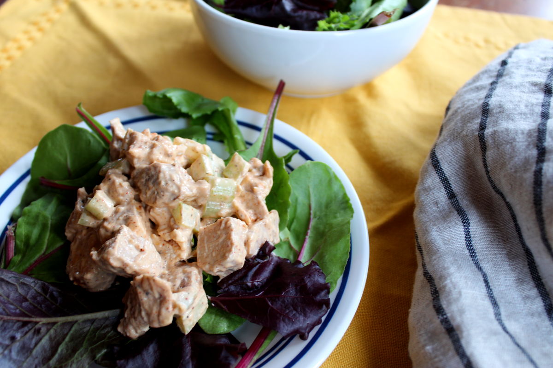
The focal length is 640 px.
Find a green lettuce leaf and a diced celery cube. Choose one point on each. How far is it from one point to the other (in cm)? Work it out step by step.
Green lettuce leaf: pixel (318, 221), depth: about 33.5 cm
Diced celery cube: pixel (220, 197), depth: about 31.3 cm
Gap in the image plane: about 5.1 cm
Depth gap = 33.5 - 31.3 = 2.2 cm
Straight-line distance = sqrt(gap in the image plane^2 + depth gap^2) = sqrt(5.1^2 + 2.2^2) = 5.6 cm
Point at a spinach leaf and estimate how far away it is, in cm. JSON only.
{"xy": [276, 161], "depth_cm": 35.2}
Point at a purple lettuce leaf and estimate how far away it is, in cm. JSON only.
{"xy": [276, 294], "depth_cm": 30.0}
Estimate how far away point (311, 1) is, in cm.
39.7
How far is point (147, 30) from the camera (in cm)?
48.7
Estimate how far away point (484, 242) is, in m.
0.30
